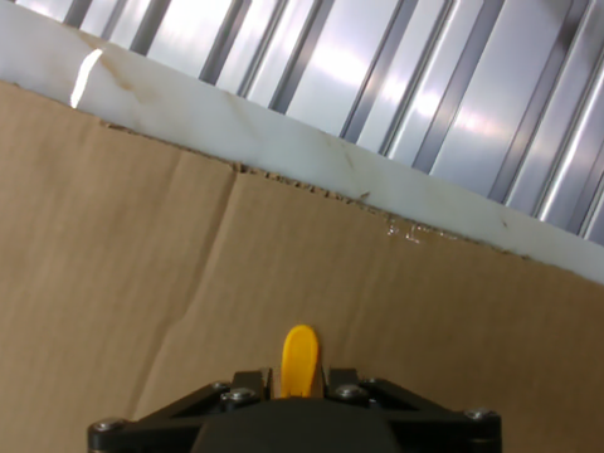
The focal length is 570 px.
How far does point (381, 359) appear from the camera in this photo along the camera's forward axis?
10.75 inches

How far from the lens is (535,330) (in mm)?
269

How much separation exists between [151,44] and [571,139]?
0.221 meters

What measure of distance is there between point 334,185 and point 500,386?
0.408 feet

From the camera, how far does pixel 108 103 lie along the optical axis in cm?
29.8

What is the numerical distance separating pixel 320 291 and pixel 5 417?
0.167m

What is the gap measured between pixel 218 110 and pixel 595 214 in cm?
19.5

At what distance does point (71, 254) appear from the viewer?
285 mm

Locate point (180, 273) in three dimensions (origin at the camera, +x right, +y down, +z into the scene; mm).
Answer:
(-60, 23, 282)

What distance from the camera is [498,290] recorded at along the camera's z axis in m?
0.272

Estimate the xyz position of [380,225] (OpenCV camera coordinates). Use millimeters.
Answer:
(39, 0, 278)

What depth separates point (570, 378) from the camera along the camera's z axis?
266 mm

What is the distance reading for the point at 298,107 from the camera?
0.293 m

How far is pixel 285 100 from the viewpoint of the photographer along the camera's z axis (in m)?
0.294

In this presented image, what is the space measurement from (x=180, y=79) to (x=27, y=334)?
5.89 inches

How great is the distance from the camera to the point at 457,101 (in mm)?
288

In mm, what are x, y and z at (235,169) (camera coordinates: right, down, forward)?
(-33, -29, 286)

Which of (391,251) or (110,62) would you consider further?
(110,62)

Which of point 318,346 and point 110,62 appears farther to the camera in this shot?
point 110,62

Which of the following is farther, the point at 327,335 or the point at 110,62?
the point at 110,62
